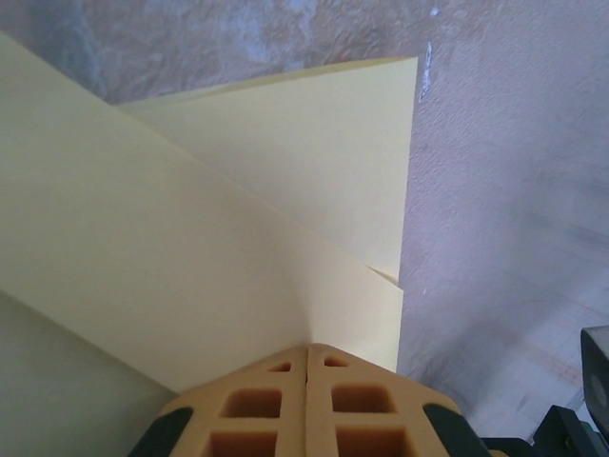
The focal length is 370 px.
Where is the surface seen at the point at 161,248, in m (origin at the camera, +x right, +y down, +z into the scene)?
(-0.022, 0.003, 0.058)

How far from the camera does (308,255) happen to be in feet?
0.26

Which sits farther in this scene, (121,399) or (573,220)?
(573,220)

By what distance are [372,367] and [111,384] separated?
50 millimetres

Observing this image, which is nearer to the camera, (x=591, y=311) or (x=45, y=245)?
(x=45, y=245)

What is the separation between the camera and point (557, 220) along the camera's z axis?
7.12 inches

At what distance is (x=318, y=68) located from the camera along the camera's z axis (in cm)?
6.6

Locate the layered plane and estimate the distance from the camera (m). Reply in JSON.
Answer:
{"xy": [238, 219], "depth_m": 0.065}

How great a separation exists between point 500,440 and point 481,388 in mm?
49

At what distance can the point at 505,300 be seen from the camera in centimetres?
17.6

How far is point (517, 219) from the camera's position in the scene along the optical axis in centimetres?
14.9

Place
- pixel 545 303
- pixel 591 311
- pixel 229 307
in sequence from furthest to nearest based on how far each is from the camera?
pixel 591 311 > pixel 545 303 > pixel 229 307

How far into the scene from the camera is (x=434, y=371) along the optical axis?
0.15 m

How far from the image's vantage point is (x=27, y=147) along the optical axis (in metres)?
0.04

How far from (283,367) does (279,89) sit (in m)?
0.06

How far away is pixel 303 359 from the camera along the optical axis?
8.2cm

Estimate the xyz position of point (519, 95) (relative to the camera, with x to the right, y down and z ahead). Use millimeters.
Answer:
(68, -41, 114)

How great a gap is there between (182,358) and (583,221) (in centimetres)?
23.8
